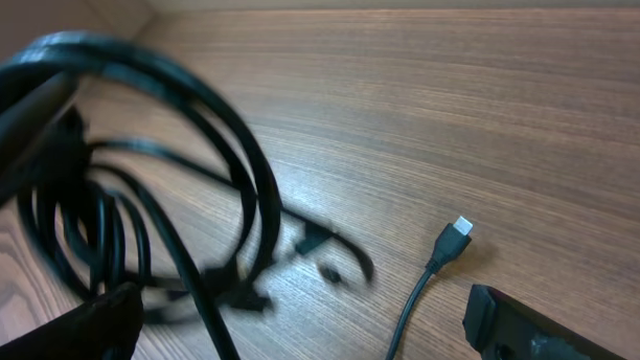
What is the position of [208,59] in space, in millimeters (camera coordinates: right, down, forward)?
(-207, -224, 620)

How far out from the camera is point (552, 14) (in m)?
0.377

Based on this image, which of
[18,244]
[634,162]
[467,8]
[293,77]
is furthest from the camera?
[18,244]

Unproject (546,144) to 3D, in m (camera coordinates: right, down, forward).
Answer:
(0.203, -0.032, 0.308)

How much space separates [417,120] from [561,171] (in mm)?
140

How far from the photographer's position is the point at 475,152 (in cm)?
32.9

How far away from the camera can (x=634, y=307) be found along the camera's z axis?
231mm

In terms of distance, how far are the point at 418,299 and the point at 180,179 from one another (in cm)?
35.5

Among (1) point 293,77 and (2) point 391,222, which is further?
(1) point 293,77

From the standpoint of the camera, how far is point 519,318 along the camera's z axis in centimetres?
7.6

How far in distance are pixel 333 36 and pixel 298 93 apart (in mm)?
114

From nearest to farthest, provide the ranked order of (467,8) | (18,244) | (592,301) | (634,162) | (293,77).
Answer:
(592,301) < (634,162) < (467,8) < (293,77) < (18,244)

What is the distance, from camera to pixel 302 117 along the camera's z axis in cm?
44.5

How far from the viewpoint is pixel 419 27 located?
1.465 feet

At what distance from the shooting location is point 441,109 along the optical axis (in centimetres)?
36.9

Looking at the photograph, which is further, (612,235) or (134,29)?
(134,29)

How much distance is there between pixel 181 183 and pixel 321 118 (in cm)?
21.6

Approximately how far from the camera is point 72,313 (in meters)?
0.071

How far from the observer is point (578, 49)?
343 mm

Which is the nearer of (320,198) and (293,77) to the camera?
(320,198)

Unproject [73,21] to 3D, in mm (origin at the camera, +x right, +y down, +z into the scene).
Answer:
(-541, -348, 718)

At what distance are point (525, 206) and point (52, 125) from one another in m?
0.319
